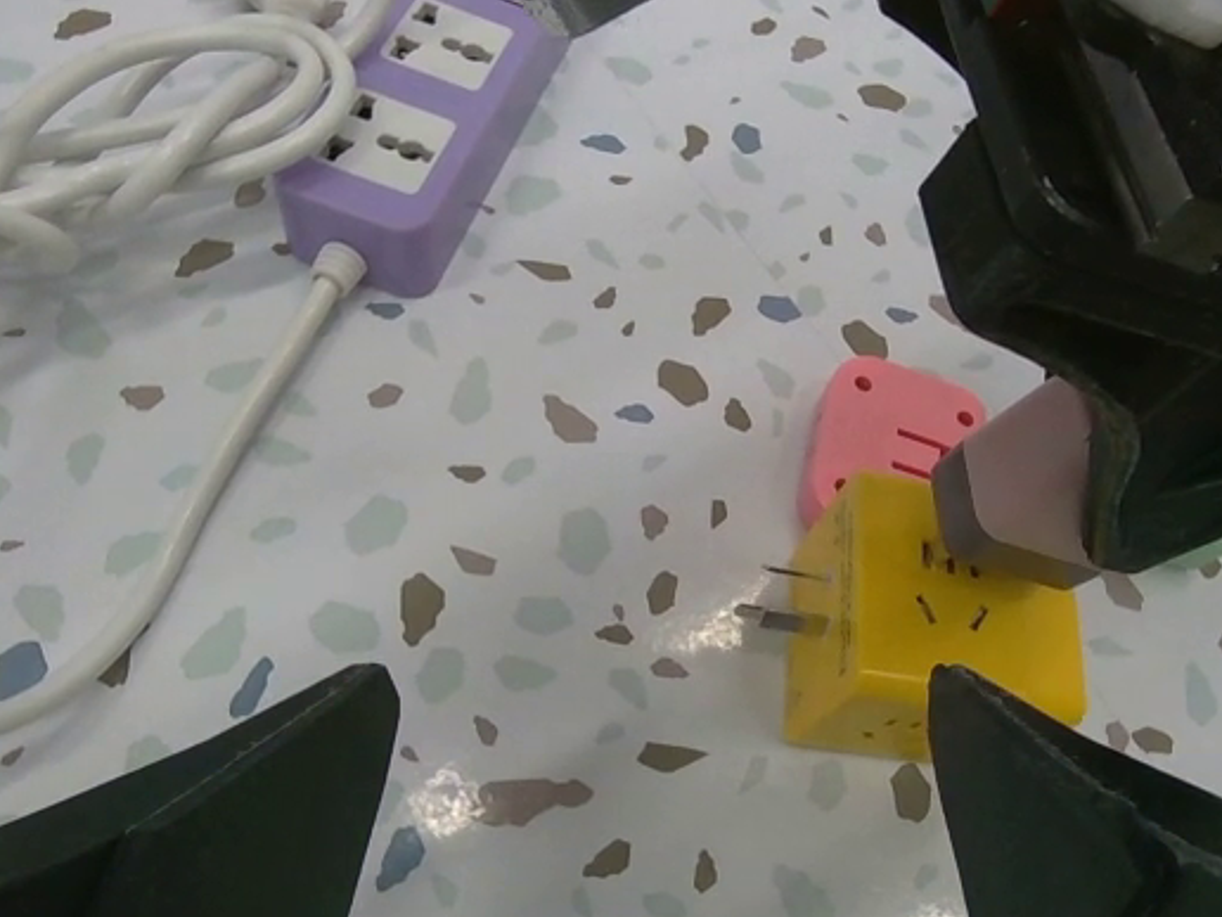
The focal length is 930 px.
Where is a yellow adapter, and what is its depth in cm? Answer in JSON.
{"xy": [886, 603], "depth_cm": 21.6}
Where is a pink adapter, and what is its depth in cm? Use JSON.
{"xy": [891, 418], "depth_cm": 29.4}
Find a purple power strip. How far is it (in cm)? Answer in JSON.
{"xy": [460, 65], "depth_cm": 29.7}
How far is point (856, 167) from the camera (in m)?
0.362
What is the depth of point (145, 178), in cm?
23.4
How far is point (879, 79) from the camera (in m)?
0.388
